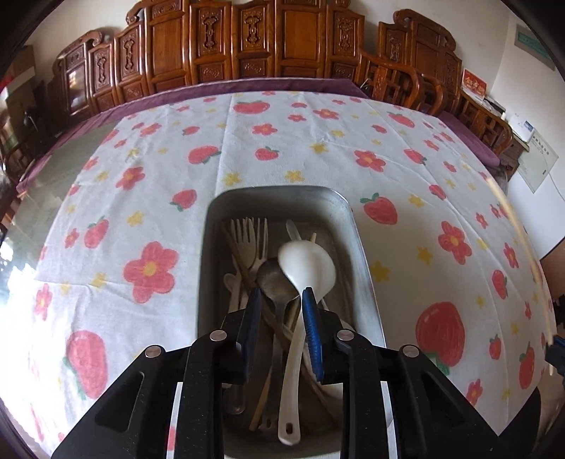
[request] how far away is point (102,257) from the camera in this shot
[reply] Estimated at 201 mm.
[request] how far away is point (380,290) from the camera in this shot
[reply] Estimated at 198 mm.
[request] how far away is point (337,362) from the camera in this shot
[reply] Estimated at 69 mm.
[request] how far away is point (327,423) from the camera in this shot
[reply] Estimated at 129 mm.
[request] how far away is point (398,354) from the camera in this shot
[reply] Estimated at 67 mm.
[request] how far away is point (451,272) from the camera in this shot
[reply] Estimated at 210 mm.
